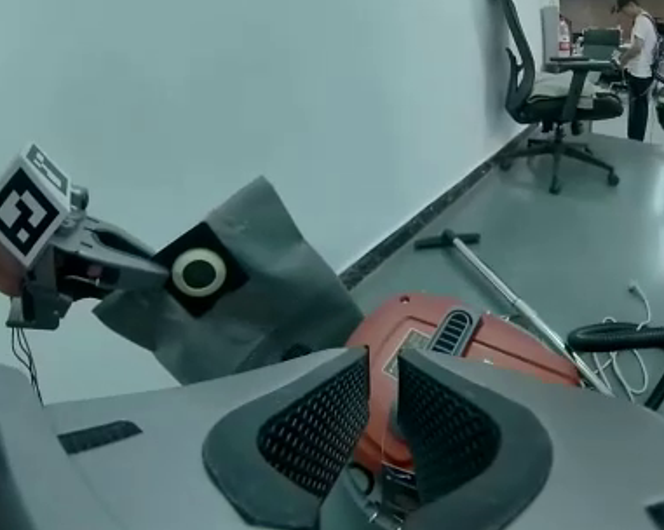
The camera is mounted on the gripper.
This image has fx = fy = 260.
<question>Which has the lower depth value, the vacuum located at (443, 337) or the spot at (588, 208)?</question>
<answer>vacuum located at (443, 337)</answer>
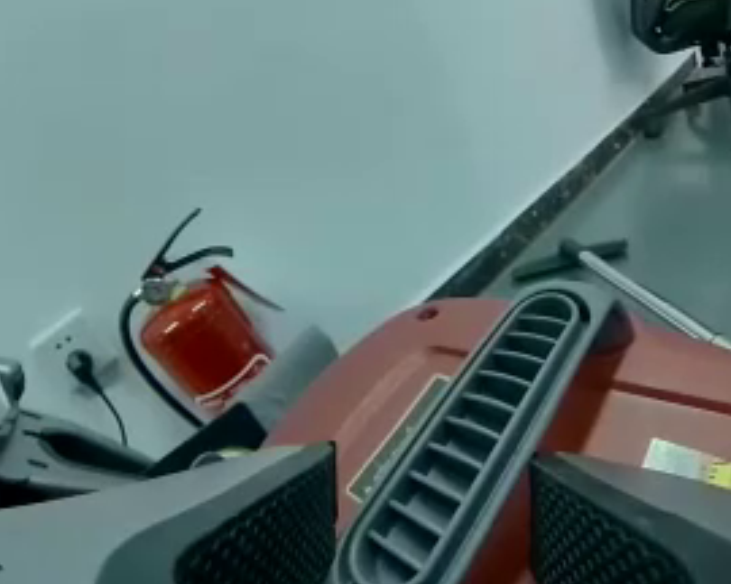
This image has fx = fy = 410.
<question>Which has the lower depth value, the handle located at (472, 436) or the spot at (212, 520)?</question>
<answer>spot at (212, 520)</answer>
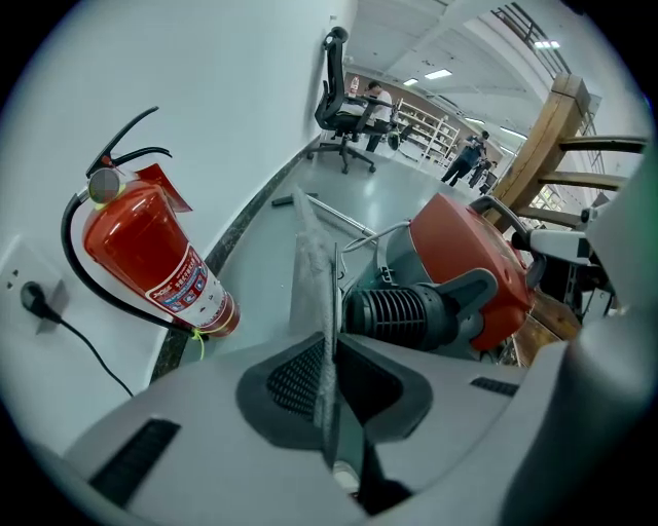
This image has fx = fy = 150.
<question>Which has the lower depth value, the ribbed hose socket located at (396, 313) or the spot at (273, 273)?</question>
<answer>ribbed hose socket located at (396, 313)</answer>
